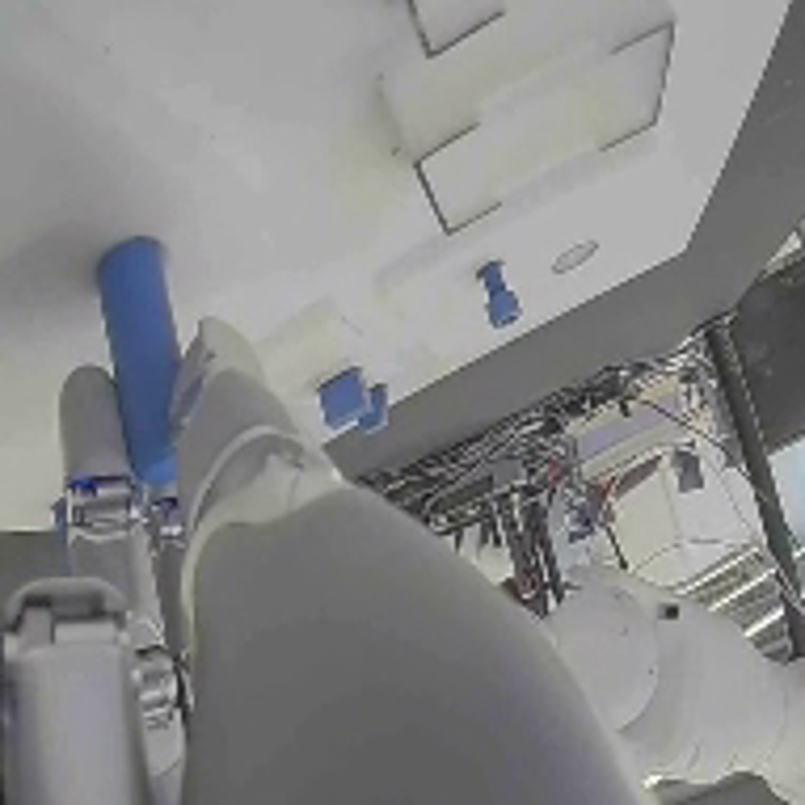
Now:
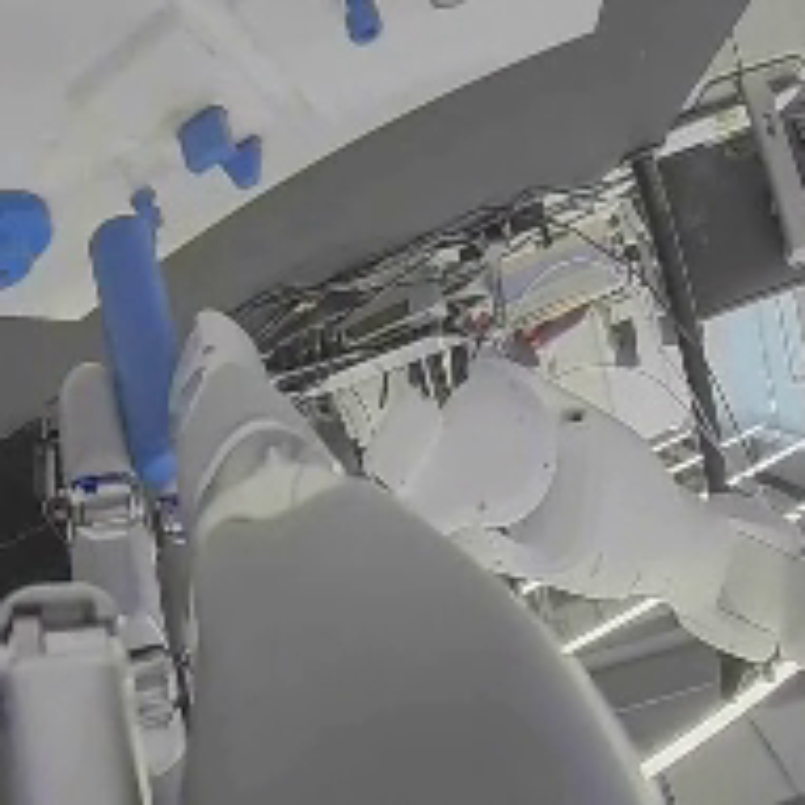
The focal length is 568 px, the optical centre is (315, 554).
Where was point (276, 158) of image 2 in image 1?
[396, 395]
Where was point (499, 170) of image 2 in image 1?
[585, 362]
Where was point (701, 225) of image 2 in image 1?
[764, 358]
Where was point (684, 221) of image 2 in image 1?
[748, 359]
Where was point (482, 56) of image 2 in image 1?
[586, 291]
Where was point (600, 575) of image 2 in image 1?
[699, 762]
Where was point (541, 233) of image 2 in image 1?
[619, 403]
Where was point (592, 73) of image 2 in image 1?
[677, 278]
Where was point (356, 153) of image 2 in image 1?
[463, 375]
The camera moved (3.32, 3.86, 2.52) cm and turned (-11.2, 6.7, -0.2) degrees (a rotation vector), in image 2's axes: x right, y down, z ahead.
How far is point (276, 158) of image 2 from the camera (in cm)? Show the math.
Same point in image 1: (396, 395)
Lens distortion: too large to triangulate
Estimated depth ≈ 29.7 cm
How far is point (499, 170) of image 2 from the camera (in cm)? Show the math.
Same point in image 1: (585, 362)
Lens distortion: too large to triangulate
Estimated depth ≈ 46.2 cm
